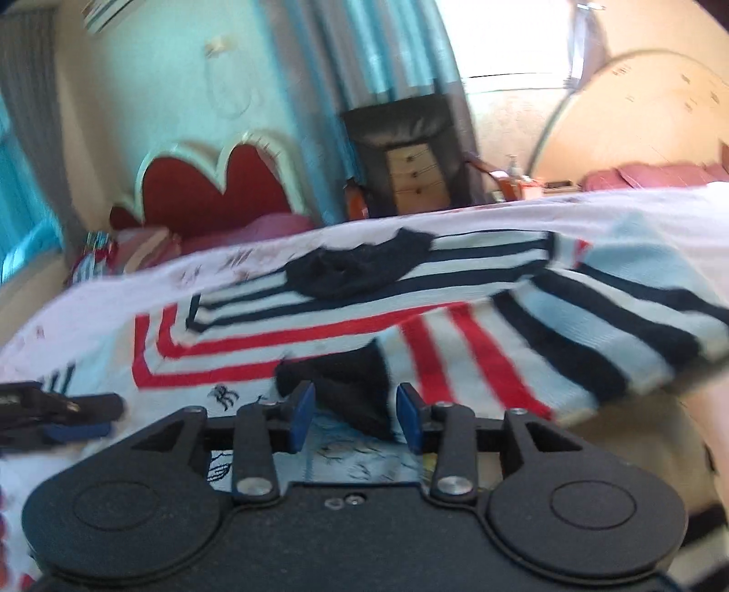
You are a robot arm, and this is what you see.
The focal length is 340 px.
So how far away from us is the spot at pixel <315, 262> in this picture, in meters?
0.39 m.

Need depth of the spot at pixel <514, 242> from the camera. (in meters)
0.32 m.

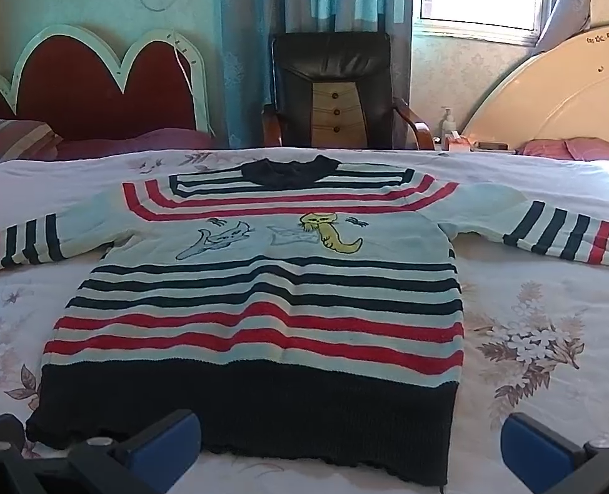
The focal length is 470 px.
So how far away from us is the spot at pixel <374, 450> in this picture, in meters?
0.33 m.

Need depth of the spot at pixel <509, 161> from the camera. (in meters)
0.84 m.

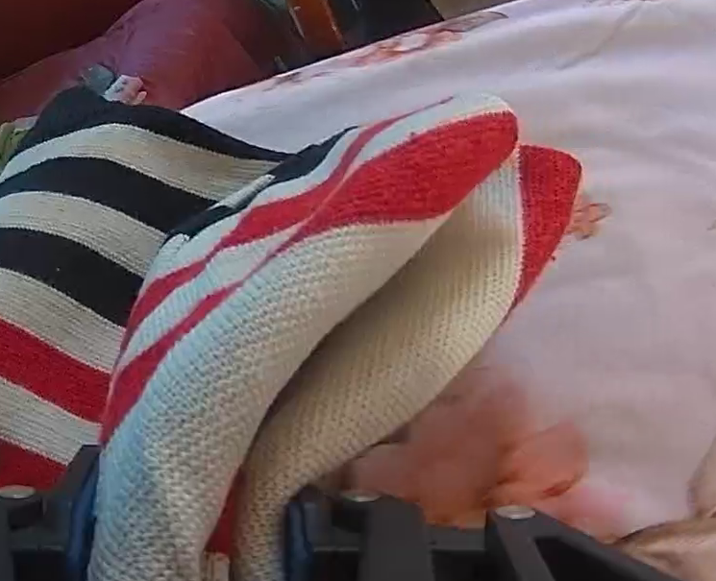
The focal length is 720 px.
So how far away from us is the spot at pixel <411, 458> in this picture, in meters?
0.24 m.

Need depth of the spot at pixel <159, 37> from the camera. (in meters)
1.51 m.

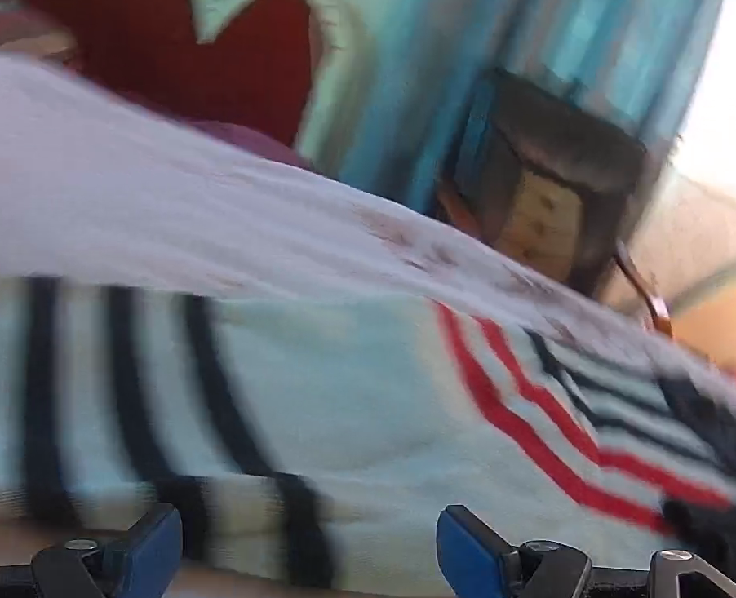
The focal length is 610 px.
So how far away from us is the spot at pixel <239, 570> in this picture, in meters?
0.17 m.

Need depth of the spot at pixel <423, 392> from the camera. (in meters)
0.28 m.

